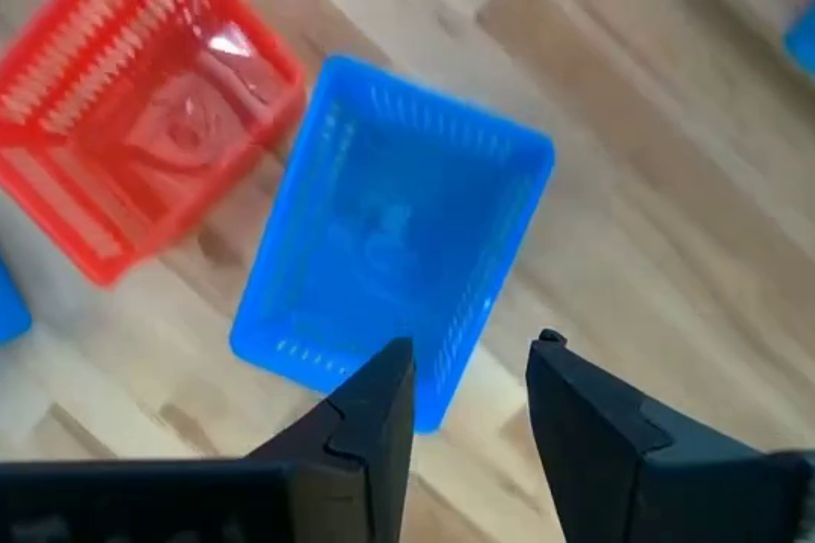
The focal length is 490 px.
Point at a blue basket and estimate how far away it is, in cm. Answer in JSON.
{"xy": [390, 249], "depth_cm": 29.0}
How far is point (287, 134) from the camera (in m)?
0.286
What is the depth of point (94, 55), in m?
0.264
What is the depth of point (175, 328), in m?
0.308
